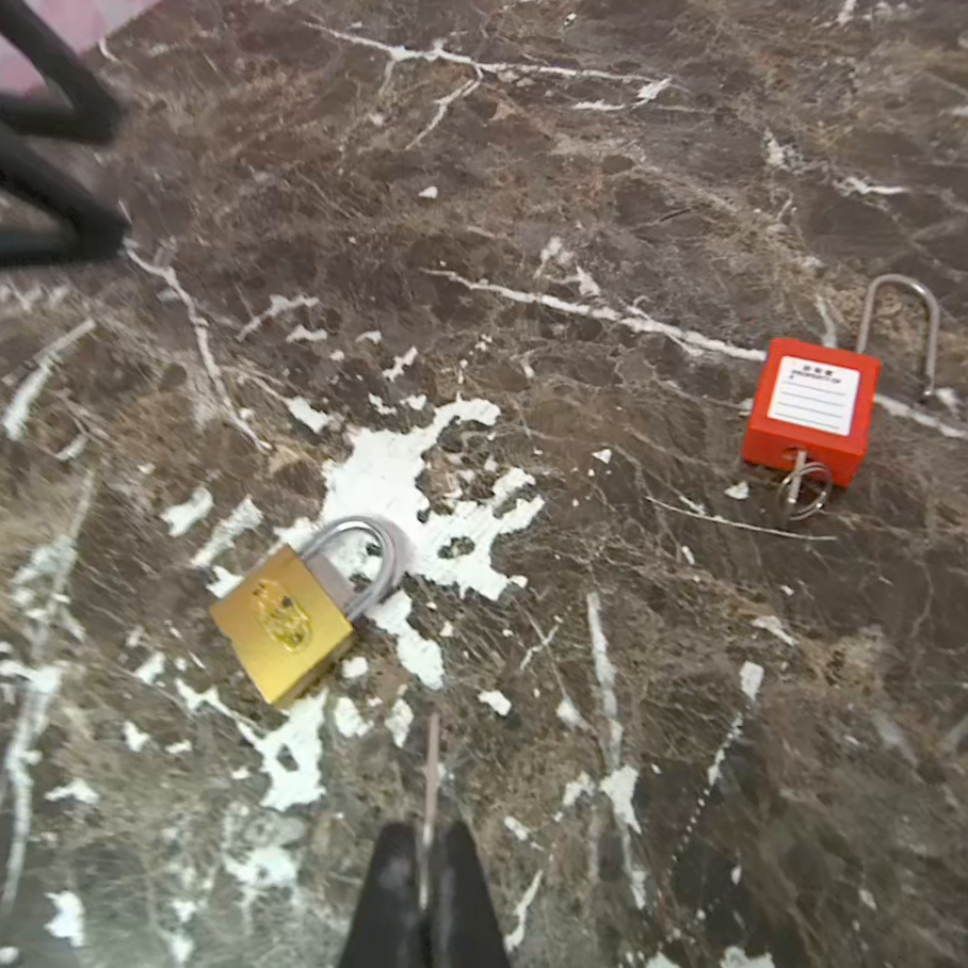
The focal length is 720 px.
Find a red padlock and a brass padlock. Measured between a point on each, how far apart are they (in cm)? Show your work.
Red padlock: pixel (810, 410), depth ≈ 26.4 cm
Brass padlock: pixel (285, 624), depth ≈ 26.5 cm
Difference in the image plane ≈ 20.7 cm
Depth difference = 26.5 − 26.4 = 0.1 cm
Total distance = √(difference in the image plane² + depth difference²) = √(20.7² + 0.1²) = 20.7 cm
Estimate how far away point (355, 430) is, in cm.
32.7
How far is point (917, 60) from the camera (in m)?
0.385
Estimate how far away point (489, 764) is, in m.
0.243
